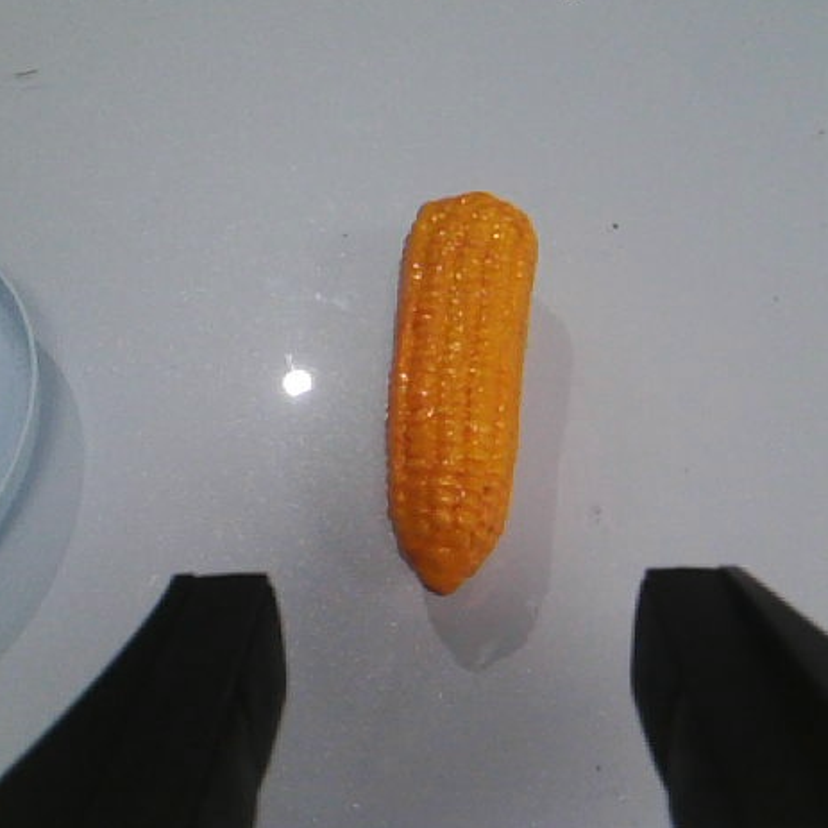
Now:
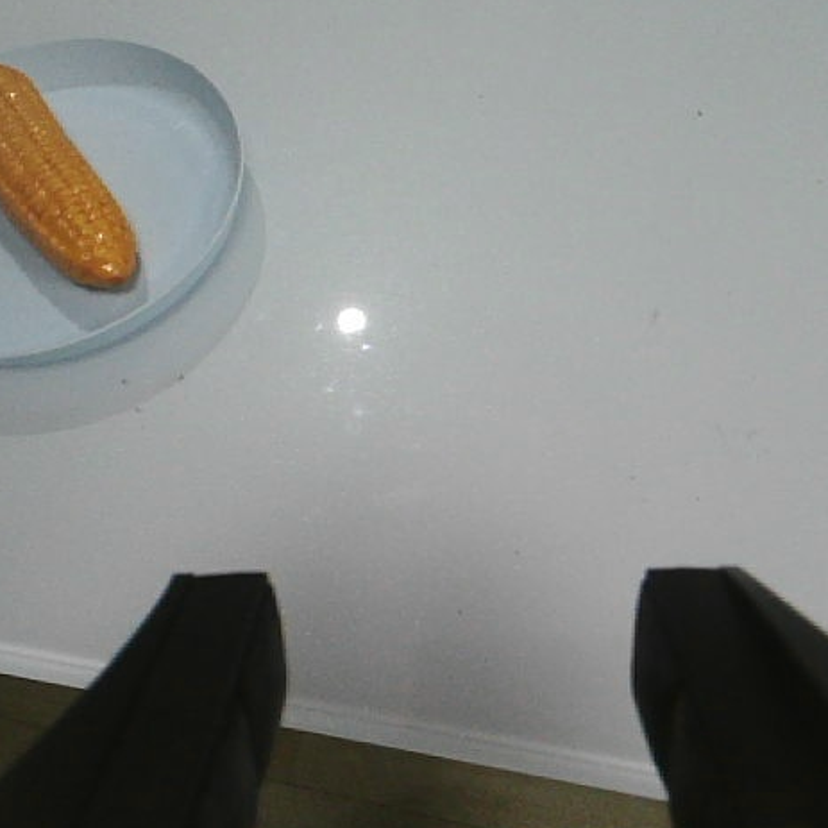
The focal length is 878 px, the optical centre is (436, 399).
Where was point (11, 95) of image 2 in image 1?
out of view
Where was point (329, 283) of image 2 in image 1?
[169, 520]
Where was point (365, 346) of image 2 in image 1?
hidden
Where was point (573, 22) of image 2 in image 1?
[449, 126]
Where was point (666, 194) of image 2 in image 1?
[590, 339]
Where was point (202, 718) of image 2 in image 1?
on the gripper
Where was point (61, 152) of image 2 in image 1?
out of view
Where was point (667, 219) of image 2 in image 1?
[596, 373]
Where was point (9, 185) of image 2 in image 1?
out of view
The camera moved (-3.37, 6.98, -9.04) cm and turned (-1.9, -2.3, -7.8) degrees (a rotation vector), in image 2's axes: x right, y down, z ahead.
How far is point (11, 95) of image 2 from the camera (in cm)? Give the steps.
Match in image 1: out of view, so can't triangulate
Depth ≈ 39.3 cm
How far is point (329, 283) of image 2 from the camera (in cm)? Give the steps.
Match in image 1: (169, 520)
Lens distortion: small
Without the rotation = (169, 520) rotated by (1.9, 2.3, 7.8) degrees = (196, 455)
Shift in y = 455 − 283 = 172 px
Pixels from centre = 455 − 399 = 56 px
Depth = (focal length × move down − pixels from centre × move ahead) / shift = (878 × 6.98 − 56 × (-9.04)) / 172 = (6128.44 − (-506.24)) / 172 = 6634.68 / 172 = 38.6 cm
